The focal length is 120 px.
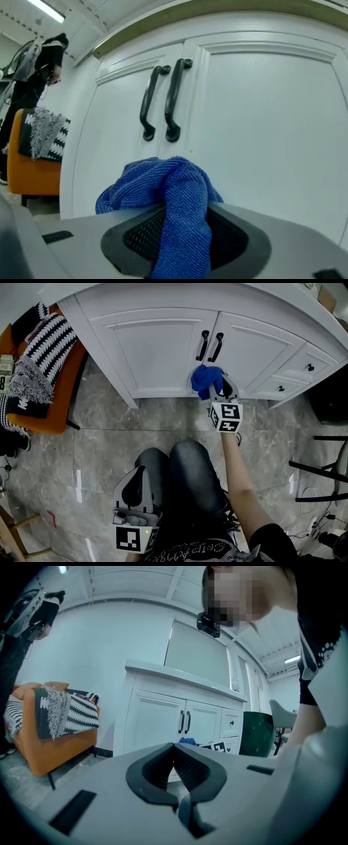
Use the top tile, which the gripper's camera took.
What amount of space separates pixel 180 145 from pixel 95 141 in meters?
0.18

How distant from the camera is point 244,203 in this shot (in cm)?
8.8

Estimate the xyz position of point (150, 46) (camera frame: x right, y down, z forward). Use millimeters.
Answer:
(-55, -194, 210)

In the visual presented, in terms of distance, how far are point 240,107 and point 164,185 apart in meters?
0.11

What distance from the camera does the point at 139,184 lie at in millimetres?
91

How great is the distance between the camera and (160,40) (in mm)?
200

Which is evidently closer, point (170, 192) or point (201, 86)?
point (170, 192)

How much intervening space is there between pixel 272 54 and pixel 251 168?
0.500ft

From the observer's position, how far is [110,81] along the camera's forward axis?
0.799 feet

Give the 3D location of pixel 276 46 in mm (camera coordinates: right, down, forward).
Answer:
(136, -131, 99)

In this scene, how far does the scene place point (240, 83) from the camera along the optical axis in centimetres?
11.5

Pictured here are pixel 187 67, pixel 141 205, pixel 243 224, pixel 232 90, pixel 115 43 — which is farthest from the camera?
pixel 115 43

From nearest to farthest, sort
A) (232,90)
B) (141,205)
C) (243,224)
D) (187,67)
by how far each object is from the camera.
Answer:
(243,224) < (141,205) < (232,90) < (187,67)

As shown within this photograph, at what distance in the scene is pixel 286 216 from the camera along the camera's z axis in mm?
66

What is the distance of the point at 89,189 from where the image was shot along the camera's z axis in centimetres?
18.9

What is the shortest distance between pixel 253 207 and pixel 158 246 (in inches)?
3.52

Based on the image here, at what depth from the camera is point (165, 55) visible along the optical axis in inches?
7.18

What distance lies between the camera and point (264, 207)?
78 millimetres

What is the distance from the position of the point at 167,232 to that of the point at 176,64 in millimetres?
172

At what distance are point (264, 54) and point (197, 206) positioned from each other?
19.5 centimetres

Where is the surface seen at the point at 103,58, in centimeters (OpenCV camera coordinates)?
(-23.7, -26.2, 31.4)

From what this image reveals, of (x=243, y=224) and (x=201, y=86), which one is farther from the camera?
(x=201, y=86)
